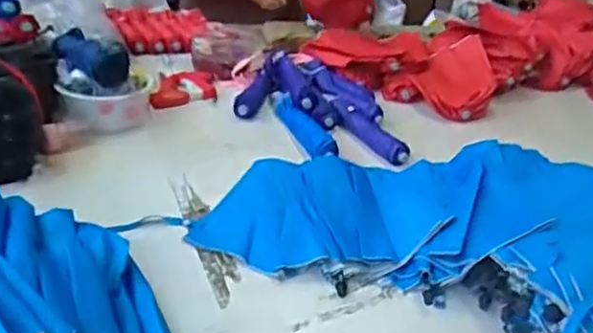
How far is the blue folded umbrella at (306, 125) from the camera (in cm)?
119.9
